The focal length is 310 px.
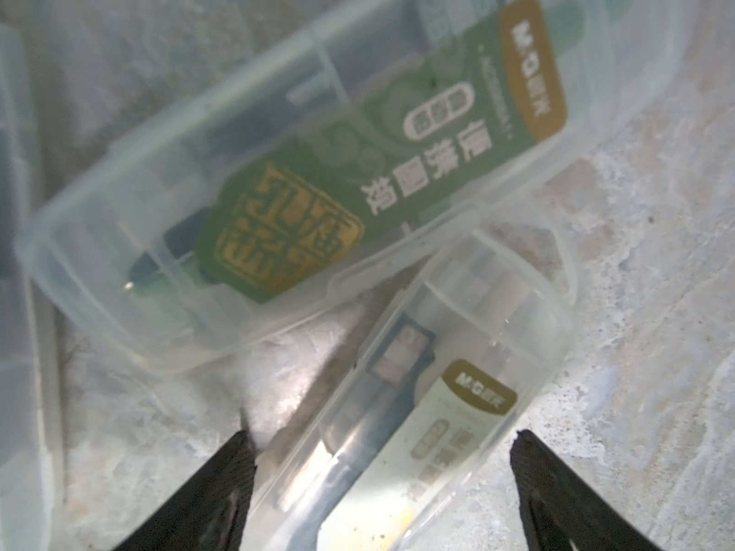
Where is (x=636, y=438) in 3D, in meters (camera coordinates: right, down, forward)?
(0.097, 0.055, 0.109)

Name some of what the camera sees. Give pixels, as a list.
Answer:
- green-labelled case [292,190]
- pale-labelled compass case [454,382]

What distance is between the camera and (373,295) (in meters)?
0.082

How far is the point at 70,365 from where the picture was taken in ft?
0.269

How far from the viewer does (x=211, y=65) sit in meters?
0.064

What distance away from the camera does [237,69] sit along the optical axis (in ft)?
0.213

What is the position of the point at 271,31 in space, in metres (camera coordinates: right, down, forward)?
(-0.019, -0.046, 0.063)

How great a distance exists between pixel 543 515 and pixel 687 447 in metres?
0.080

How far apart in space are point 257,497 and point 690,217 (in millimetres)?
151

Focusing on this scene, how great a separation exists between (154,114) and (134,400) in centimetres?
6.9

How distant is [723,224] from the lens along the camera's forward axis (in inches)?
3.35

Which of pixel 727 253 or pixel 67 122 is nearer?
pixel 67 122

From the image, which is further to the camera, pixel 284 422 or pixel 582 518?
pixel 284 422

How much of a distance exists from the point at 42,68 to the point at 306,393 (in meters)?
0.088

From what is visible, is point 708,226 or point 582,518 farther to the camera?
point 708,226

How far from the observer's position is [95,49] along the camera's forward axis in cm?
6.2

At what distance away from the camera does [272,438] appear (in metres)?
0.094

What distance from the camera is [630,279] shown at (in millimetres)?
88
